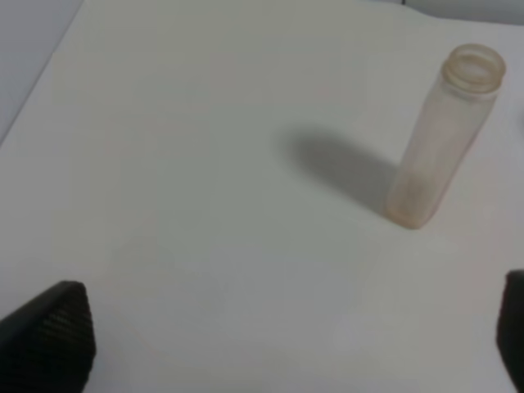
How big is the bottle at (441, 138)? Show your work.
True size ≈ 13.7 cm
Opposite edges: (400, 223), (486, 46)
Size in the image = √((486 − 400)² + (223 − 46)²) = 197 px
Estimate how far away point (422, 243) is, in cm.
36.6
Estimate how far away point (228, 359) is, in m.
0.303
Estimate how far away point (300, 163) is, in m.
0.416
